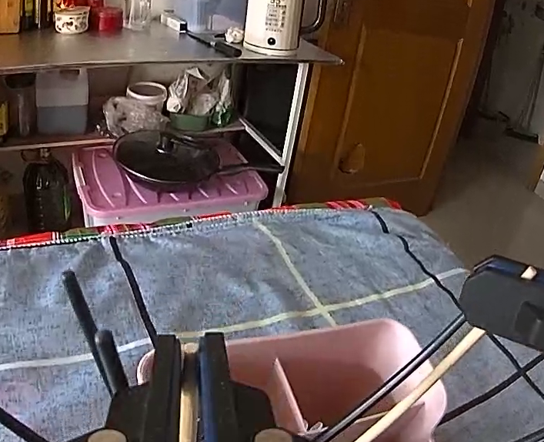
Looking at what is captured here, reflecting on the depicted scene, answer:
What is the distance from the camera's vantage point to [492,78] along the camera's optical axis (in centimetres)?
320.5

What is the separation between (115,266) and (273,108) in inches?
44.89

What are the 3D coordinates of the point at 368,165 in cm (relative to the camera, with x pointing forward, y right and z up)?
(174.9, 36.7, 20.3)

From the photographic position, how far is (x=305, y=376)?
0.255m

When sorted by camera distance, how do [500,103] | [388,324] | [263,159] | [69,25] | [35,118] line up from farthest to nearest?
1. [500,103]
2. [263,159]
3. [35,118]
4. [69,25]
5. [388,324]

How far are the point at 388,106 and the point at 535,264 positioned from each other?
44.09 inches

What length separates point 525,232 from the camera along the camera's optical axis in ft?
7.461

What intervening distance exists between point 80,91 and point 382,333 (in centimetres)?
126.0

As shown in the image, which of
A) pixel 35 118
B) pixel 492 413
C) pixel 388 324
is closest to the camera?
pixel 388 324

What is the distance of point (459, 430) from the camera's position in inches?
14.23

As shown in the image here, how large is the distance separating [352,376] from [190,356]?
0.176 meters

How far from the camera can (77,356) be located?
349 millimetres

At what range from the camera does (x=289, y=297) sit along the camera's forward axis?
0.465 metres

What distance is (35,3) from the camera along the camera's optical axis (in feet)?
3.724

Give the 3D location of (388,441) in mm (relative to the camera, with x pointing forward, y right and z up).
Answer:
(246, 71, -124)

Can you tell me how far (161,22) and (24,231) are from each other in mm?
827

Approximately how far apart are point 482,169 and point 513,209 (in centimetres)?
43.5

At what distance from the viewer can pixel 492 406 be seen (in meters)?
0.387

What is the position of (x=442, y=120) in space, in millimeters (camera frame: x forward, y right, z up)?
(1820, 707, 401)

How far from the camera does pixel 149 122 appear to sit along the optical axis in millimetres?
1386

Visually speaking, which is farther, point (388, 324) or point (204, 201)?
point (204, 201)

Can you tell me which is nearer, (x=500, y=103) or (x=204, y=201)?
(x=204, y=201)

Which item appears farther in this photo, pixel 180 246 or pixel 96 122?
pixel 96 122
